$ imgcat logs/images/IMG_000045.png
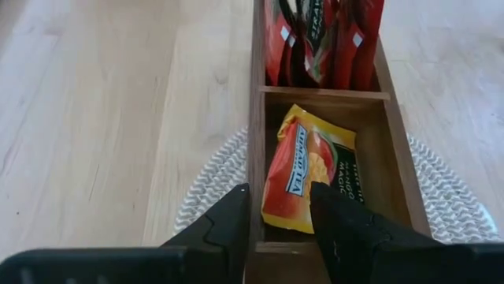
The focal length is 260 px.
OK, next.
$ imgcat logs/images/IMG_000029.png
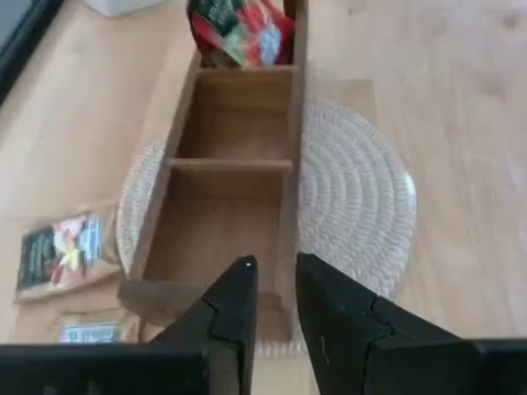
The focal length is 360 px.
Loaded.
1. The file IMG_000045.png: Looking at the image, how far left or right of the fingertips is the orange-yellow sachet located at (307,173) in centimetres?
1.4 to the right
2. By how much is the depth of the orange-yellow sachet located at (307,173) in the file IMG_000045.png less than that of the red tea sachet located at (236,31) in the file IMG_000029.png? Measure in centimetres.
11.6
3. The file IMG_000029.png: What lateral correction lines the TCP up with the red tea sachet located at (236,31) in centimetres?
1.2 to the left
